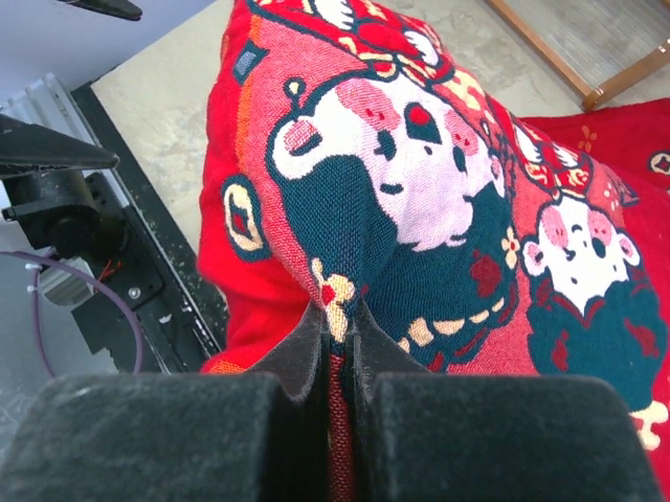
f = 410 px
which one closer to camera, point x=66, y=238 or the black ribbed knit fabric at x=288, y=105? no black ribbed knit fabric visible
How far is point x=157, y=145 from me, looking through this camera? 566 mm
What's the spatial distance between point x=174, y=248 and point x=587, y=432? 540 mm
